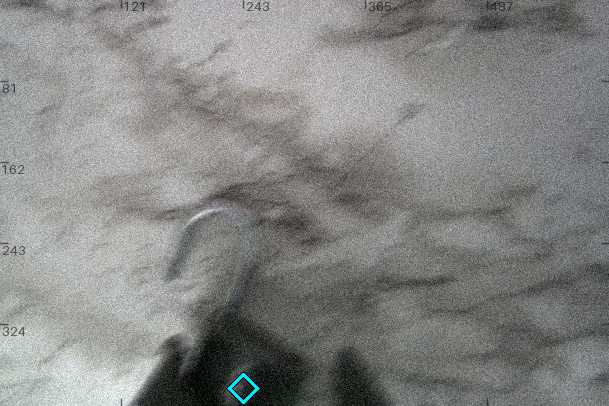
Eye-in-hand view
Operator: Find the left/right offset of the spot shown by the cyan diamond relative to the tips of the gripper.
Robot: From here, 0.2 inches left.
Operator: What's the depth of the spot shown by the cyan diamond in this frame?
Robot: 3.3 inches.
